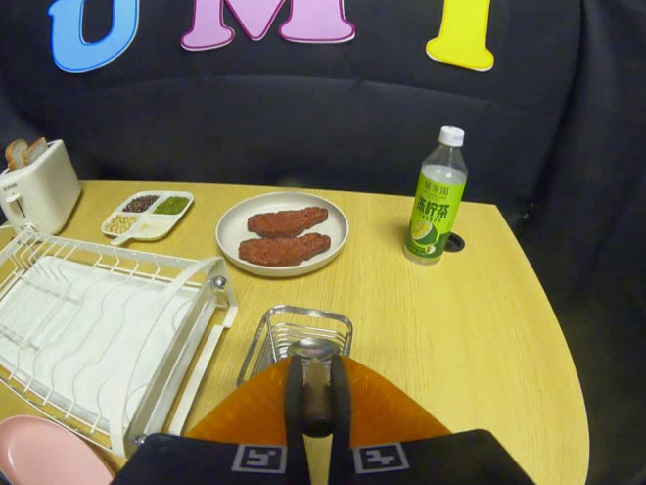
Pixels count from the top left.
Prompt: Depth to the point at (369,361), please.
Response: 31.3 cm

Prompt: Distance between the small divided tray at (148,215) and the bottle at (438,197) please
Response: 47.0 cm

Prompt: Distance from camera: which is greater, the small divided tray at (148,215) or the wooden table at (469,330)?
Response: The small divided tray

